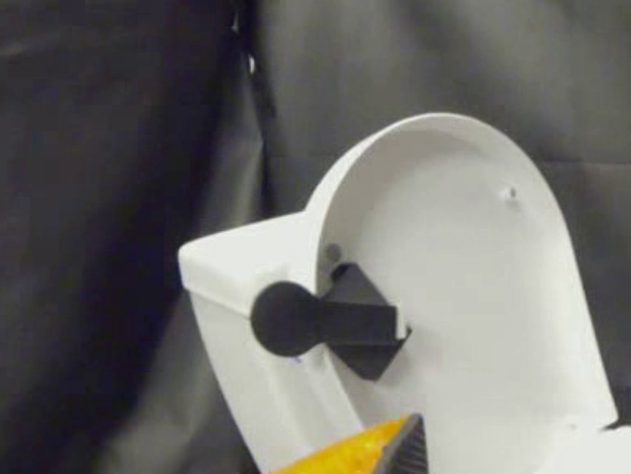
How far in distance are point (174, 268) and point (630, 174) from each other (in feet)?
2.02

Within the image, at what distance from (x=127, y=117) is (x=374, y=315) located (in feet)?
1.54

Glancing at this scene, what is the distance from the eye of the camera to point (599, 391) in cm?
51.3

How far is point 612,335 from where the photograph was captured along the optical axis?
2.169 feet

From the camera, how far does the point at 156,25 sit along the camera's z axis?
64.3 cm

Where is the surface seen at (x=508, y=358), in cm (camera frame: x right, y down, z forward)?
(17.8, 13.5, 47.9)

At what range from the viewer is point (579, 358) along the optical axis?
51.6cm

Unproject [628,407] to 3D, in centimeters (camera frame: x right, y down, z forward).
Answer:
(44.7, 31.1, 67.7)

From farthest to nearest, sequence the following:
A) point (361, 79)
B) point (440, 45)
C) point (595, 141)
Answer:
1. point (361, 79)
2. point (440, 45)
3. point (595, 141)

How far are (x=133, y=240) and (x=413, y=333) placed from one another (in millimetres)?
403

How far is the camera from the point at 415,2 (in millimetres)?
696

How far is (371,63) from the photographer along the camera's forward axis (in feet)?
2.47

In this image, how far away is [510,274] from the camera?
497mm

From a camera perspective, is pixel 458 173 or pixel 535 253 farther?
pixel 535 253

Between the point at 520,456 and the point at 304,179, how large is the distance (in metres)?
0.55

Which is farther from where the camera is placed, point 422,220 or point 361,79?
point 361,79

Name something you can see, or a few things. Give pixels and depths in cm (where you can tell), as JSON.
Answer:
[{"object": "white tank", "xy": [245, 328]}, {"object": "black knob-shaped handle", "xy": [326, 322], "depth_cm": 30.3}]

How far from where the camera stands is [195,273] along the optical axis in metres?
0.38
